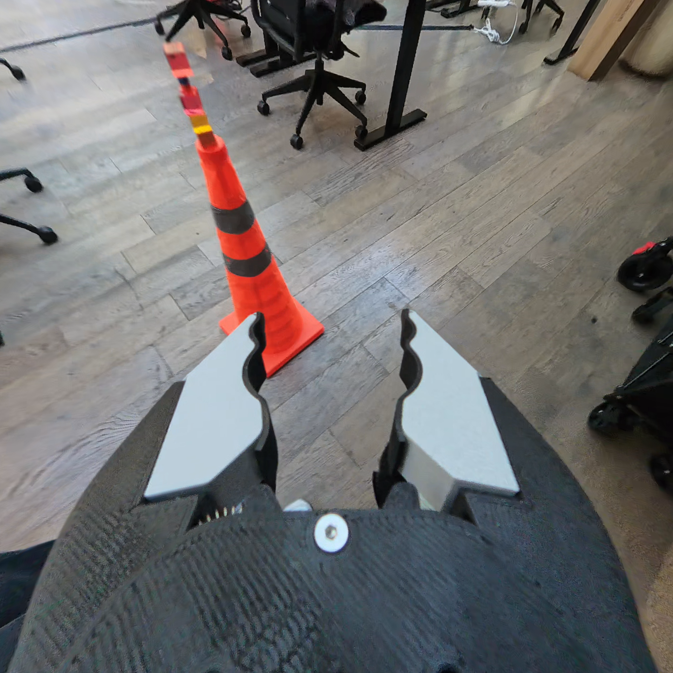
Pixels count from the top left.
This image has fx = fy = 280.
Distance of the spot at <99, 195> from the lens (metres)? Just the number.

1.4

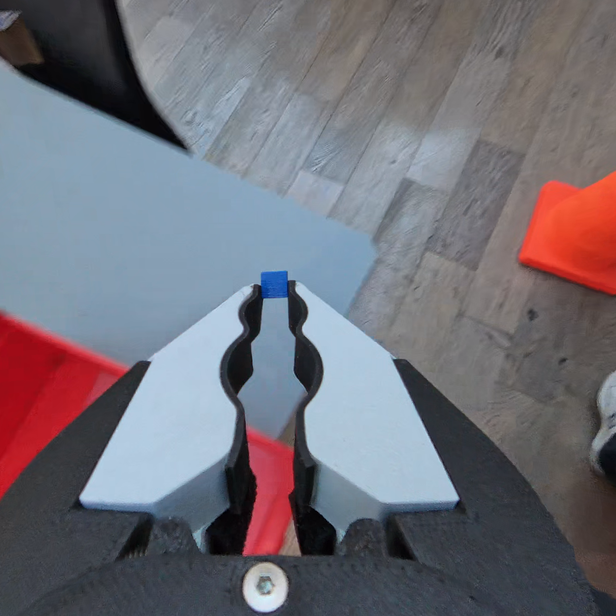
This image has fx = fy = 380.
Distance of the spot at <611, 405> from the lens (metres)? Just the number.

1.1

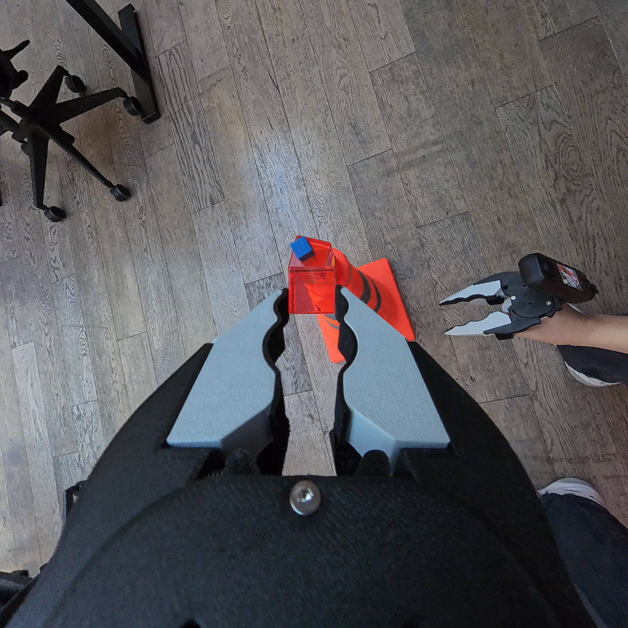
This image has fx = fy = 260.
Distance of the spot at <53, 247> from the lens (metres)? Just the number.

1.3

